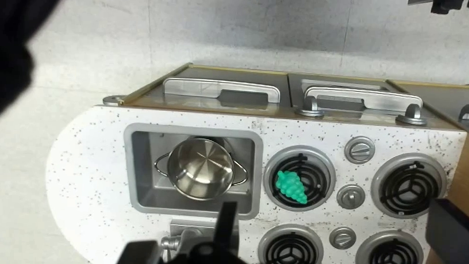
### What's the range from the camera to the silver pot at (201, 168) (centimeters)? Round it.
70cm

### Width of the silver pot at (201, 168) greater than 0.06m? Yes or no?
yes

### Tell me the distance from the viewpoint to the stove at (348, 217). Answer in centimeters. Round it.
67cm

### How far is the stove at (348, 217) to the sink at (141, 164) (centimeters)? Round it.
41cm

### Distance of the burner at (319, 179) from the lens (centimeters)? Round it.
63cm

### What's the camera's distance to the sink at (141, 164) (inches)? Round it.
27in

